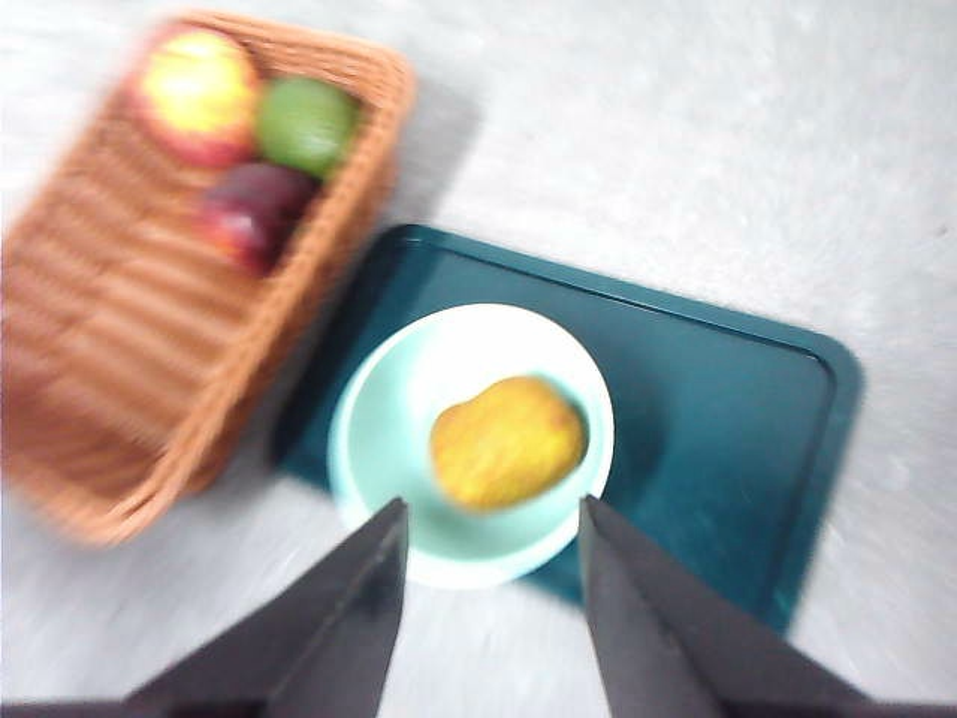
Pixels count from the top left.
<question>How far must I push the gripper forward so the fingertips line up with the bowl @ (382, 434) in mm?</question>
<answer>175 millimetres.</answer>
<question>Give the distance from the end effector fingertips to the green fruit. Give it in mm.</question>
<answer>296 millimetres.</answer>
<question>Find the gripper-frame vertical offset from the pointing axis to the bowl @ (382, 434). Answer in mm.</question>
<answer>75 millimetres down.</answer>
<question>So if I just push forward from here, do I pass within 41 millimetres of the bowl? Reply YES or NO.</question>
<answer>NO.</answer>
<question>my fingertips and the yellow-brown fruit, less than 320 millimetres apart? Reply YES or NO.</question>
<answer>YES.</answer>
